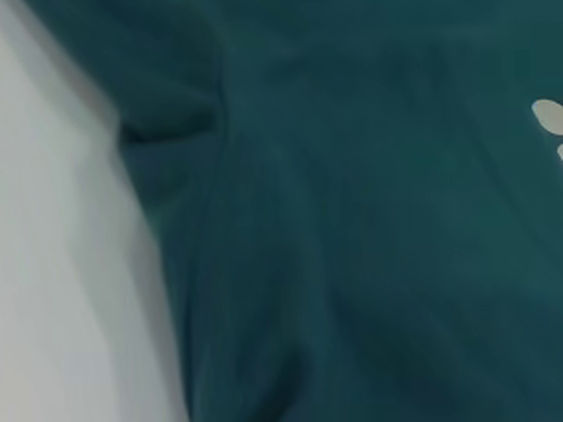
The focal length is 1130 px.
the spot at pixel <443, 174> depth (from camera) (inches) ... 11.4
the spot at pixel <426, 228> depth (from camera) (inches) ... 10.9
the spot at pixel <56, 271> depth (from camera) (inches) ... 9.8
